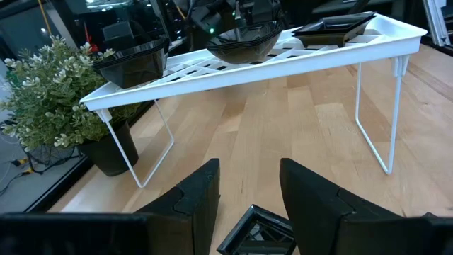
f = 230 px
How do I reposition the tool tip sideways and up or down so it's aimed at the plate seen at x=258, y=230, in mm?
right: 21, down: 123
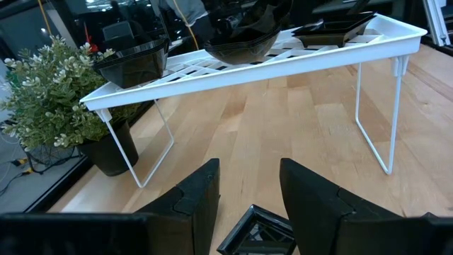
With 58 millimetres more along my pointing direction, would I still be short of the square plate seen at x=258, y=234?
yes
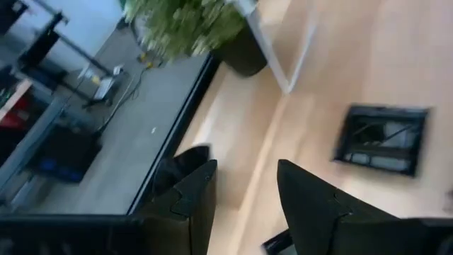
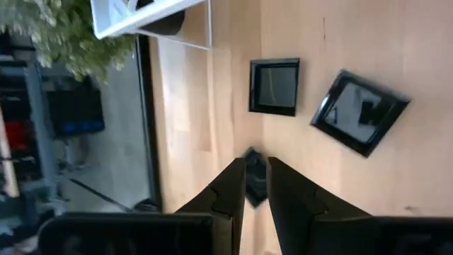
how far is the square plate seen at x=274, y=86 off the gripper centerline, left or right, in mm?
right: 45
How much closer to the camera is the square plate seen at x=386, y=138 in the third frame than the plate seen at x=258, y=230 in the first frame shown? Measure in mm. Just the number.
34
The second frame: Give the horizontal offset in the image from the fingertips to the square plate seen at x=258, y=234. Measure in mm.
right: 20
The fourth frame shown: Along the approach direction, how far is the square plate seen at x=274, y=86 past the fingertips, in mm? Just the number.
180
